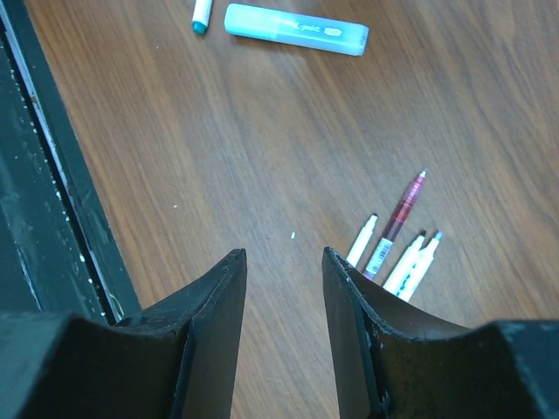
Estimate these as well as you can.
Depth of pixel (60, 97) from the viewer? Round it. I'd estimate 0.33 metres.
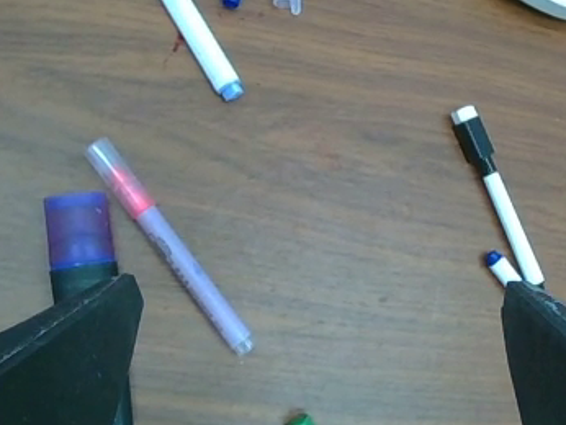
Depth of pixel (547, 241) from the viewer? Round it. I'd estimate 0.36 metres.
